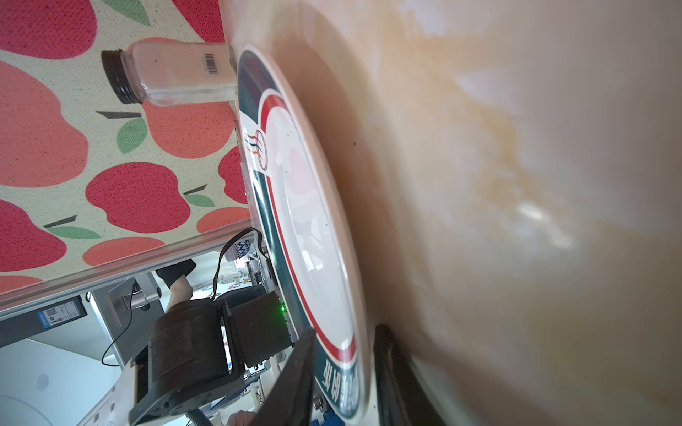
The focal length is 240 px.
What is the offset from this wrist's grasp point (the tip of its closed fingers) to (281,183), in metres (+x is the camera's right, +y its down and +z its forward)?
(-0.043, -0.064, 0.072)

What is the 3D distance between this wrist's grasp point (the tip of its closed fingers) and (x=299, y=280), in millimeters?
97

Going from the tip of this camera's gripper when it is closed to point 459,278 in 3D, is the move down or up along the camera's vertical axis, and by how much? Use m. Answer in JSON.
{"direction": "up", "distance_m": 0.034}

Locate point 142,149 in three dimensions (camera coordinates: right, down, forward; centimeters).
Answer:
(-32.7, -8.1, 38.6)

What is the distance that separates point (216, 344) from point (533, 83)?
0.29 meters

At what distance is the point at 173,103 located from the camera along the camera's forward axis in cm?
24.3

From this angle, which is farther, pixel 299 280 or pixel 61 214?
pixel 61 214

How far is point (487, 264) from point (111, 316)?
92.4cm

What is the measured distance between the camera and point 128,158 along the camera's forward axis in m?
0.38

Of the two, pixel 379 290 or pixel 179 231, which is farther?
pixel 179 231

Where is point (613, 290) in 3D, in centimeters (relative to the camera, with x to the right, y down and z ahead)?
(3.6, 1.1, 3.2)

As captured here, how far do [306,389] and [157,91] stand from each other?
26.7 cm

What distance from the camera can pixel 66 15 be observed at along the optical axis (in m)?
0.26

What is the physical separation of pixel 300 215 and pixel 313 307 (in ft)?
0.21

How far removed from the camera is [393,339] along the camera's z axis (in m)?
0.09

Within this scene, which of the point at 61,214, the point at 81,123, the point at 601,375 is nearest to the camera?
the point at 601,375

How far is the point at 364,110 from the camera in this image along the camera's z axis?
0.221 ft

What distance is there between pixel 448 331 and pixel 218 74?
0.919 feet

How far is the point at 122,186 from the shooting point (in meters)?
0.41

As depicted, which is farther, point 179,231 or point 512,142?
point 179,231

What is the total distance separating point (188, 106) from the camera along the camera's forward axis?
37.3 centimetres

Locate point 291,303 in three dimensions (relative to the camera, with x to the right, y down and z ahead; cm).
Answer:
(-4.6, 8.2, 20.8)

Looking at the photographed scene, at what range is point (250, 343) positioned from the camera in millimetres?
246

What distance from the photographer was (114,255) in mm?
510

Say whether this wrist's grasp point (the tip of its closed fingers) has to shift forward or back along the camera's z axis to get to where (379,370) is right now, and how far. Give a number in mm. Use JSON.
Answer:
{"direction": "back", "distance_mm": 25}

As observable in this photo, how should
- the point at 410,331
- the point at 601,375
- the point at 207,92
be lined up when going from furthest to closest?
the point at 207,92 > the point at 410,331 > the point at 601,375

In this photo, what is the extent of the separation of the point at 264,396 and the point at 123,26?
1.00 metres
